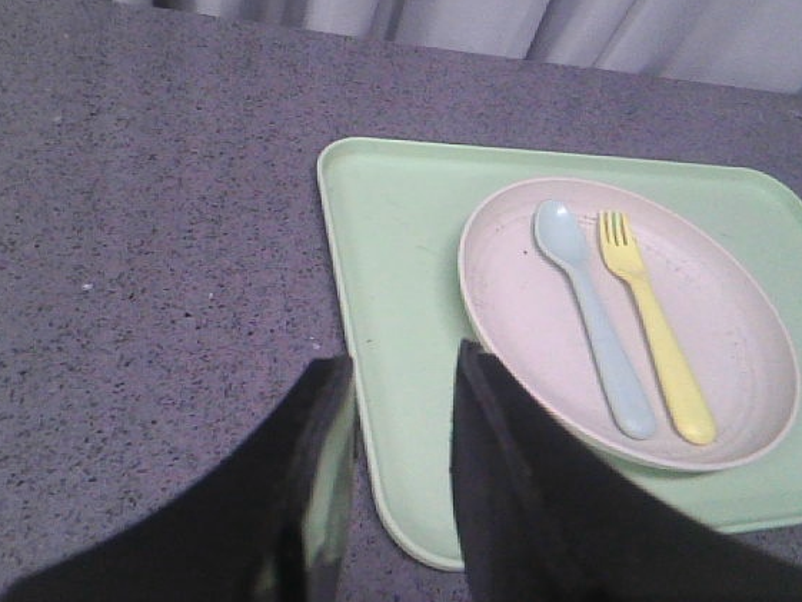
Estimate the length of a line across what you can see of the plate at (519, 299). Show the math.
Physical size: about 19.5 cm
Edges: (485, 200), (773, 447)
Apparent size = sqrt((773 - 485)^2 + (447 - 200)^2) = 379 px
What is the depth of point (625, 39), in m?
0.619
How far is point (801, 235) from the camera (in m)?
0.529
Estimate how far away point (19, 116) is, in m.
0.402
